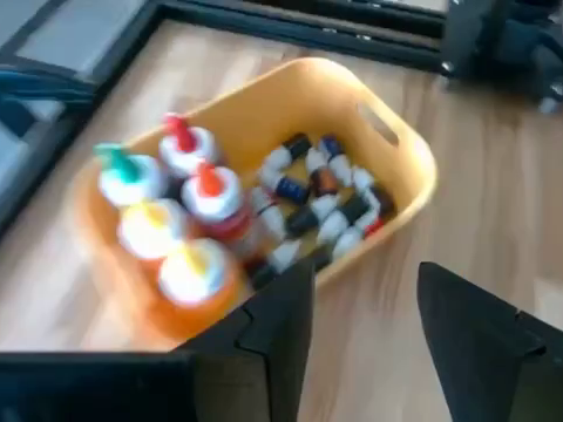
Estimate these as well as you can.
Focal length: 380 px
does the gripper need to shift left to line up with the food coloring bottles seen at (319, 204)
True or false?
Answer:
true
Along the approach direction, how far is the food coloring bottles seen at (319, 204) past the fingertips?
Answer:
16.4 centimetres
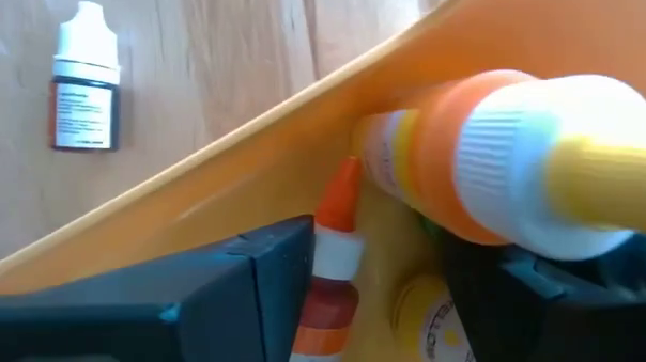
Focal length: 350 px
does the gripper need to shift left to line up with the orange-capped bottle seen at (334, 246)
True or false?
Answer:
true
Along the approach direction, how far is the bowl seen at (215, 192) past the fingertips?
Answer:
1.4 centimetres
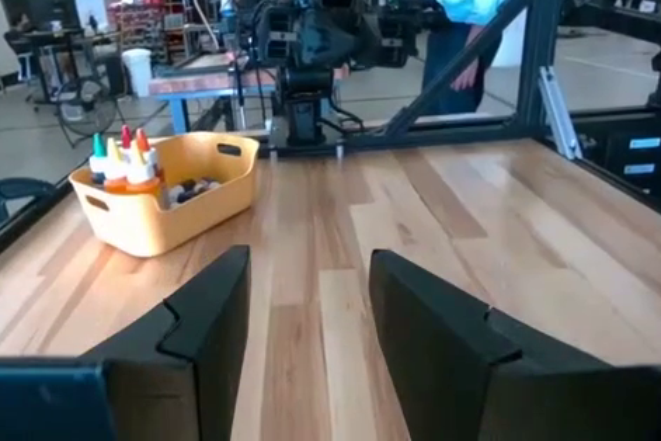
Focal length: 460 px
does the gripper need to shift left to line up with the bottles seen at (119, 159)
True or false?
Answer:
true
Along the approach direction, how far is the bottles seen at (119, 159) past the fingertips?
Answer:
36.0 centimetres
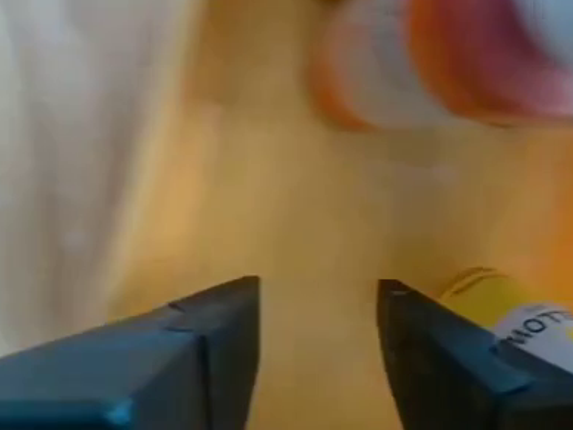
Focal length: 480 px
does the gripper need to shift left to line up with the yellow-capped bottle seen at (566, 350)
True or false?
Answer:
false
